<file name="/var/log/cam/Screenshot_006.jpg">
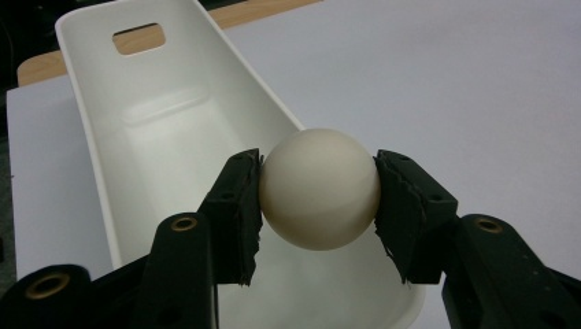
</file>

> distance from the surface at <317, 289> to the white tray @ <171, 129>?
About 18.9cm
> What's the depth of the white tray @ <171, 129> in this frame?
About 27.4cm
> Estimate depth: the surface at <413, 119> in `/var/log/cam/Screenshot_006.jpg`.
About 28.7cm
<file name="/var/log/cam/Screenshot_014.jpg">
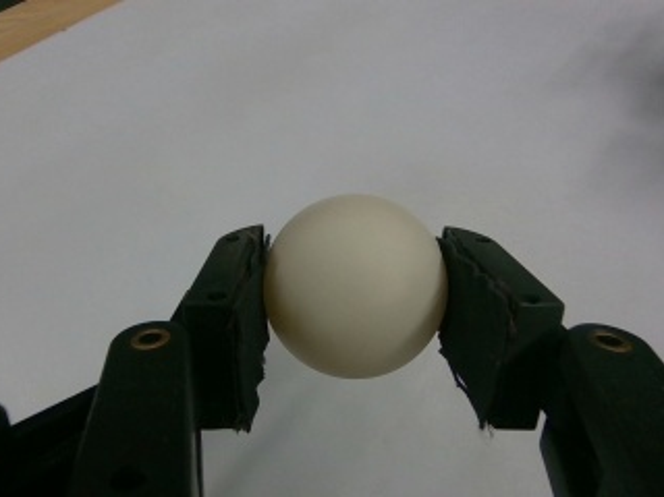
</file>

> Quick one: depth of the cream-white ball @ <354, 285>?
About 7.6cm
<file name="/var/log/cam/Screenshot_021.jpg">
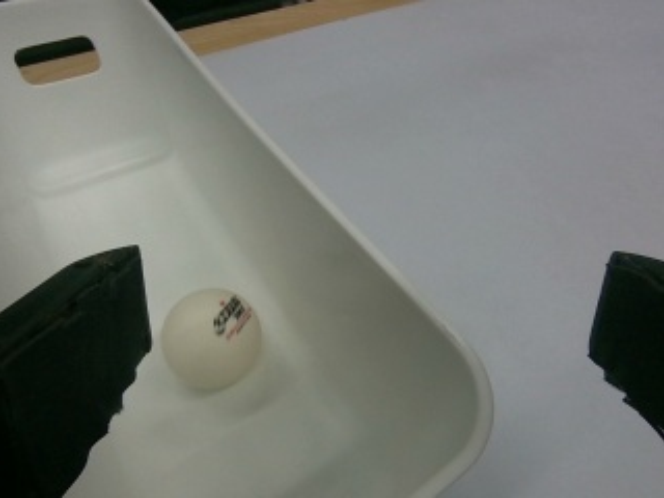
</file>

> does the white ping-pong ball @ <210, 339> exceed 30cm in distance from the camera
No
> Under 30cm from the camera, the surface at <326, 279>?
Yes
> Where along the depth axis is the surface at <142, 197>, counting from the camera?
About 26.7cm
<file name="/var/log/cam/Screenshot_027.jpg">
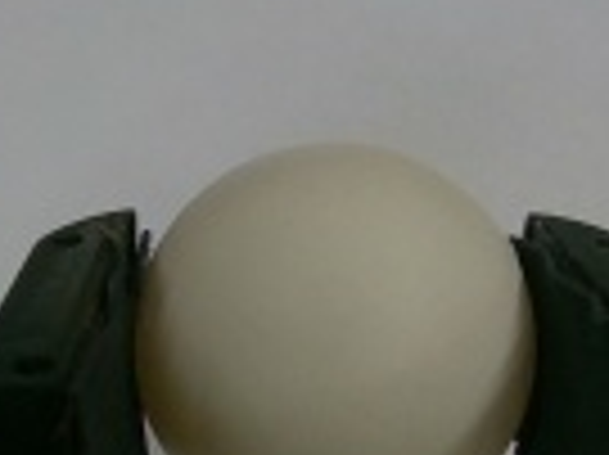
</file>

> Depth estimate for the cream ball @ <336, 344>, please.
About 7.5cm
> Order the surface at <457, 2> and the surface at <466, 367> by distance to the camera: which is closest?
The surface at <466, 367>
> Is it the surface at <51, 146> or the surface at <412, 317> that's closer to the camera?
The surface at <412, 317>
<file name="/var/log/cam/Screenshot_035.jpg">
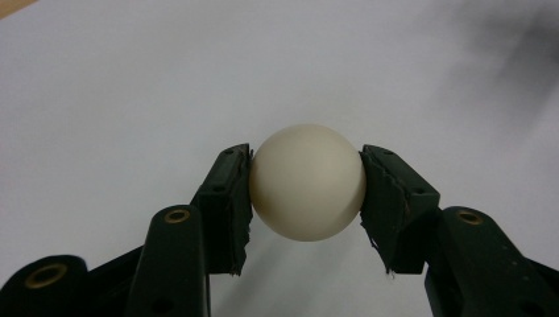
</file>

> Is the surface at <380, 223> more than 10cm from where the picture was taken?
No
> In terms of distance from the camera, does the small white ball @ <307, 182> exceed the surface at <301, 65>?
No
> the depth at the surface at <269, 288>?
About 15.9cm
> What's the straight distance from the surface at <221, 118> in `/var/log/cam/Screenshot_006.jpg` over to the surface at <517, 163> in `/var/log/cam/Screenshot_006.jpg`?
About 26.6cm
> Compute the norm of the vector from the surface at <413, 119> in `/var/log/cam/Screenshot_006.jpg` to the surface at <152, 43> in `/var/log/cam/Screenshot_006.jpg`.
About 32.7cm
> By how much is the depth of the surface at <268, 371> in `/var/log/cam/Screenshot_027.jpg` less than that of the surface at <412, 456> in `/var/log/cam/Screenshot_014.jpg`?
10.4cm
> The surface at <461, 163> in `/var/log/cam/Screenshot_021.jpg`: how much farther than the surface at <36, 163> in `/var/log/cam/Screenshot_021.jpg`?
About 4.0cm
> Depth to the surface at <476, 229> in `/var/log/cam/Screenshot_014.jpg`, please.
About 24.1cm
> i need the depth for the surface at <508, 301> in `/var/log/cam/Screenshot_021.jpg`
About 23.2cm
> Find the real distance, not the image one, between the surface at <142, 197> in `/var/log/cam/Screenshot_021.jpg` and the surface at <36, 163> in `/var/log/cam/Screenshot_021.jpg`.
About 6.6cm
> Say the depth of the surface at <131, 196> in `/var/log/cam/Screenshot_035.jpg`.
About 18.2cm
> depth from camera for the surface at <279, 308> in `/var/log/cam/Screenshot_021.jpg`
About 21.6cm
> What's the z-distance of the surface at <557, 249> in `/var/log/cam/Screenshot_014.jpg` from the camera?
About 23.7cm
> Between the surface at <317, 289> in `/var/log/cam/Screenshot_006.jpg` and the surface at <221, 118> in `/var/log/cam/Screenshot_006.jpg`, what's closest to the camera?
The surface at <317, 289> in `/var/log/cam/Screenshot_006.jpg`
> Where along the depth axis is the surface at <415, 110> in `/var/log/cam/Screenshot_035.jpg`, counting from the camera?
About 22.1cm
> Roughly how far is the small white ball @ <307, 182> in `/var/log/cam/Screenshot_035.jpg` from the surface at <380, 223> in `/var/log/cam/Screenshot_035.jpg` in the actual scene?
About 2.2cm
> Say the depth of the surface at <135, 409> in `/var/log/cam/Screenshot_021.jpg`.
About 18.6cm
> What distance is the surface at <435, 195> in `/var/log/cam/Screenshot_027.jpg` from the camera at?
About 8.4cm
